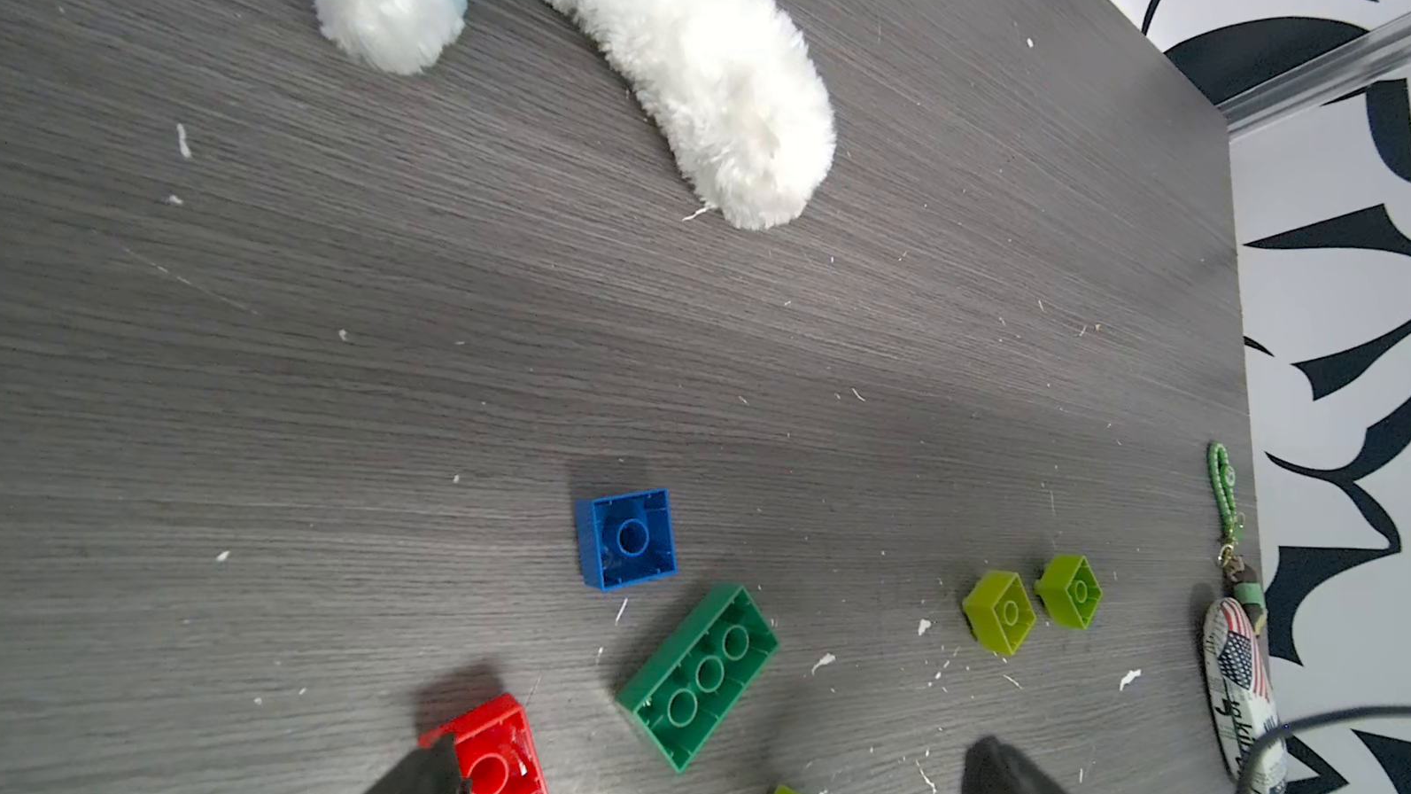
Rotating the picture 90 degrees counterclockwise, which would sit farther right, the lego at pixel (682,690) or the blue square brick at pixel (624,527)? -> the lego
If the photo is trimmed a little at a time from the bottom, which of the lego at pixel (682,690) or the blue square brick at pixel (624,527) gets cut off first? -> the lego
